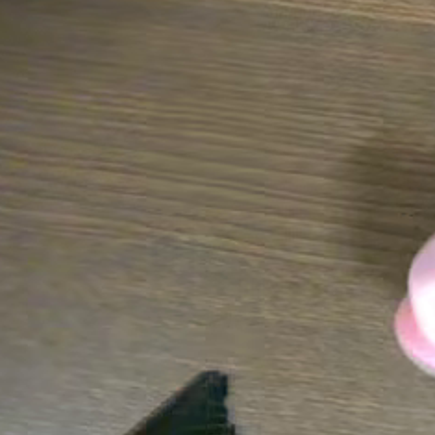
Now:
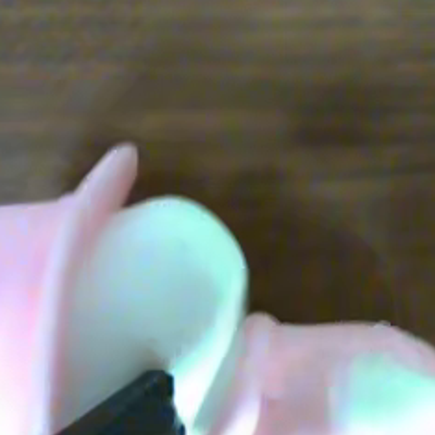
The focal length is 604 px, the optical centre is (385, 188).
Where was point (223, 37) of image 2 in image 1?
out of view
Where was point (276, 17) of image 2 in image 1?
out of view
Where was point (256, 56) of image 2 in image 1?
out of view
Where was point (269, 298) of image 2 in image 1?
out of view
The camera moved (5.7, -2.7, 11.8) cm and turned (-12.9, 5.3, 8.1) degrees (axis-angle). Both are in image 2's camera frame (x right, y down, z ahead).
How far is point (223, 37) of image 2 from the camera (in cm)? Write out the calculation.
Same point in image 1: out of view, so can't triangulate
Estimated depth: about 13.1 cm
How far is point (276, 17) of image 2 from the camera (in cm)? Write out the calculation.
Same point in image 1: out of view, so can't triangulate
Estimated depth: about 13.2 cm
